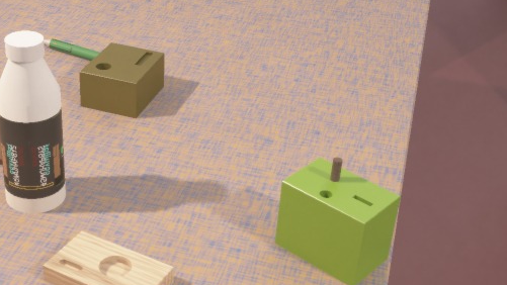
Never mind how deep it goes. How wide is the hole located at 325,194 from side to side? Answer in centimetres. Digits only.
1.0
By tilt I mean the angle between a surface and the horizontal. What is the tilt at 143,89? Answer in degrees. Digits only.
90
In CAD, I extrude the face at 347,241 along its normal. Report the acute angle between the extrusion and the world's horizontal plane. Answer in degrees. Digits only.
0
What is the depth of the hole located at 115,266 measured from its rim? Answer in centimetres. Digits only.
0.7
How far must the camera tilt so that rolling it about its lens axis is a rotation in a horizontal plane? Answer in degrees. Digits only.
58
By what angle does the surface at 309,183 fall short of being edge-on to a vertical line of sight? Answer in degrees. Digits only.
90
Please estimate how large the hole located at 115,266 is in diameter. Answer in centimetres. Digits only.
2.5
